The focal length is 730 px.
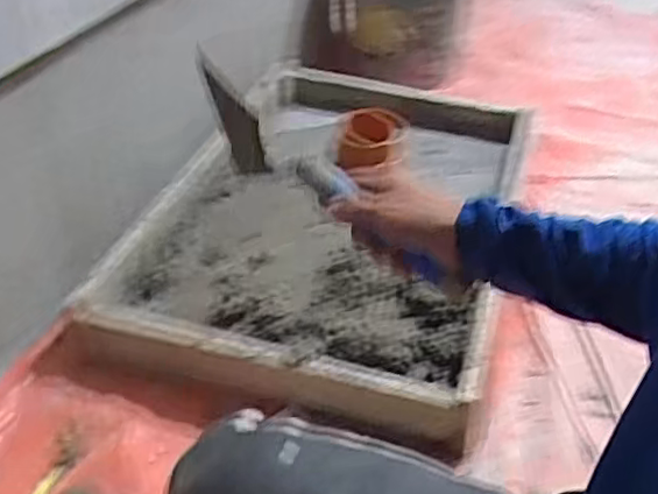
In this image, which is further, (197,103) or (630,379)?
(197,103)

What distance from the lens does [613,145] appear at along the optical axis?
4.447ft

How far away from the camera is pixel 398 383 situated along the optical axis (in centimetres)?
84.9

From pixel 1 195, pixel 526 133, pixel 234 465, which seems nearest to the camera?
pixel 234 465

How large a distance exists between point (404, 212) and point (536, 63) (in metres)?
1.01

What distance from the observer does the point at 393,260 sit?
0.63 metres

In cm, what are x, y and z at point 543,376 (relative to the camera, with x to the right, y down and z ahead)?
(28.5, 17.3, 96.1)

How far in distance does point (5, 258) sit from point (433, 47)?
3.084 ft

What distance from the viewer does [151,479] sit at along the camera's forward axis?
83.8 cm

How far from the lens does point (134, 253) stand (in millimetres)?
1052

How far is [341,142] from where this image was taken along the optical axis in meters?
1.18

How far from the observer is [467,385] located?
0.82m

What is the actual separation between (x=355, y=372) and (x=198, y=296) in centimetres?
33.5

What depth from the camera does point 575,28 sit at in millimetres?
1604

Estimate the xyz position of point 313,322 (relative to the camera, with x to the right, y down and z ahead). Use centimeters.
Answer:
(-2.0, 9.9, 96.7)

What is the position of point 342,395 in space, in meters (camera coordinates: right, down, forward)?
(0.017, 0.175, 0.865)

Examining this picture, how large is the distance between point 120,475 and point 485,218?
0.54 m

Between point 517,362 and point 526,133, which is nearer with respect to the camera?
point 517,362

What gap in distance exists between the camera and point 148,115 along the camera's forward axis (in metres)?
1.10

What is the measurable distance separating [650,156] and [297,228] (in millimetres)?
680

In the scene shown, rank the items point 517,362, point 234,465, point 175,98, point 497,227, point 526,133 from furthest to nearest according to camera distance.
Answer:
point 526,133 > point 175,98 > point 517,362 > point 497,227 > point 234,465

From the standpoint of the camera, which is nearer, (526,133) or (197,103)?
(197,103)

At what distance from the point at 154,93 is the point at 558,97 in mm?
777
